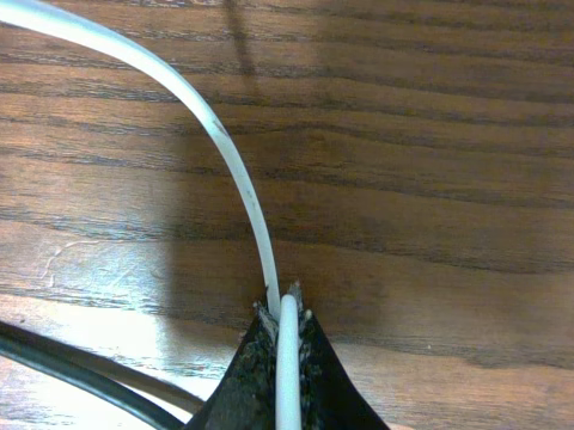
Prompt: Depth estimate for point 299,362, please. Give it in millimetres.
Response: 75 millimetres

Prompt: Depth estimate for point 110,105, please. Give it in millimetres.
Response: 88 millimetres

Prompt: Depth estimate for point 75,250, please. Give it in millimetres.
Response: 93 millimetres

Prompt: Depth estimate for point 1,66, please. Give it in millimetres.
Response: 85 millimetres

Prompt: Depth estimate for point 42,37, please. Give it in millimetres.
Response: 84 millimetres

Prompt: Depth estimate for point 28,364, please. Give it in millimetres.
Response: 95 millimetres

